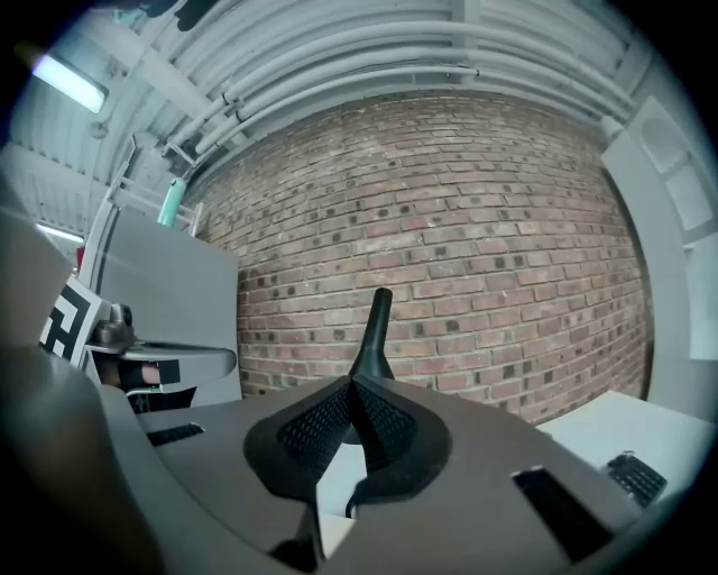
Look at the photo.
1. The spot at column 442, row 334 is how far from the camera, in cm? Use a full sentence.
The distance between the camera and the spot at column 442, row 334 comes out to 47.7 centimeters.
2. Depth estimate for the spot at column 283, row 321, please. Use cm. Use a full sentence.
The camera sees the spot at column 283, row 321 at a depth of 61.2 centimeters.
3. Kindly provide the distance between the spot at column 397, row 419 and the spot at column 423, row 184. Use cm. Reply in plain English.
Straight-line distance, the spot at column 397, row 419 to the spot at column 423, row 184: 71.4 centimeters.
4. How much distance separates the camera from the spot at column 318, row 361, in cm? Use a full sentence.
The estimated depth of the spot at column 318, row 361 from the camera is 55.6 centimeters.
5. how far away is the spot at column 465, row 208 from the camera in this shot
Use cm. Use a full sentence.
From where the picture was taken, the spot at column 465, row 208 is about 51.9 centimeters away.
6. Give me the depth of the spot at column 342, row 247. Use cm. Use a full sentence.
The depth of the spot at column 342, row 247 is 60.1 centimeters.
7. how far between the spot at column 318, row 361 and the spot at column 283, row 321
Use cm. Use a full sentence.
From the spot at column 318, row 361 to the spot at column 283, row 321 it is 20.1 centimeters.
